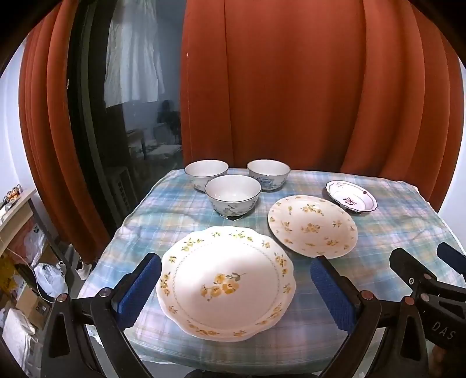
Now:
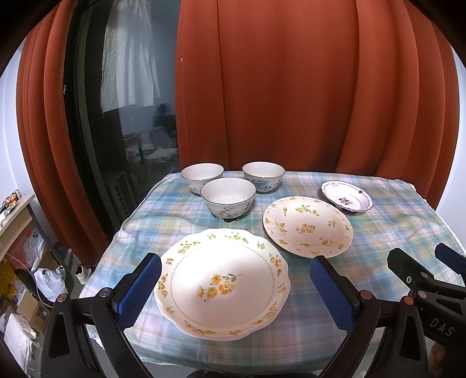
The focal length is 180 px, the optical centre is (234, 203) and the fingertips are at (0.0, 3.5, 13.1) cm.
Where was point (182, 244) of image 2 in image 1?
[185, 241]
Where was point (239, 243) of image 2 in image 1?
[244, 242]
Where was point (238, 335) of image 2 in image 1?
[242, 336]
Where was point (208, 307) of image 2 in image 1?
[211, 306]
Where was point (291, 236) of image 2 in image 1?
[296, 235]
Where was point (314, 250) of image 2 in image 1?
[319, 250]
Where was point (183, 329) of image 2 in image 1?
[185, 329]
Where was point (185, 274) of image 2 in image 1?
[188, 273]
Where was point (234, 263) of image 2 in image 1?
[239, 262]
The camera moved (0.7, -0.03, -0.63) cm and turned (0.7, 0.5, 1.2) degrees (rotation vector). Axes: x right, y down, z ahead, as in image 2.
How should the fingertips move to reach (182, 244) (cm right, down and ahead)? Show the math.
Match in image 1: (185, 241)
Lens distortion: small
With the camera's turn undone = (185, 241) rotated by (-0.7, -0.5, -1.2) degrees = (184, 244)
Parallax in x = 184 - 182 = 2 px, too small to triangulate
Depth by eye ≈ 31.2 cm
Right of the camera ≈ -9.6 cm
Down from the camera ≈ 7.5 cm
From the fingertips = (right, down, depth) - fingertips = (-9.6, 7.5, 31.2) - (0.0, 3.5, 13.1) = (-9.6, 4.0, 18.1) cm
Is that point where the fingertips would close? no
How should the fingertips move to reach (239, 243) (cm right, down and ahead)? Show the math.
Match in image 1: (244, 242)
Lens distortion: small
With the camera's turn undone = (244, 242) rotated by (-0.7, -0.5, -1.2) degrees = (243, 244)
Parallax in x = 243 - 239 = 4 px, too small to triangulate
Depth by eye ≈ 33.0 cm
Right of the camera ≈ 0.9 cm
Down from the camera ≈ 7.6 cm
From the fingertips = (right, down, depth) - fingertips = (0.9, 7.6, 33.0) - (0.0, 3.5, 13.1) = (0.9, 4.1, 19.9) cm
Is that point where the fingertips would close? no
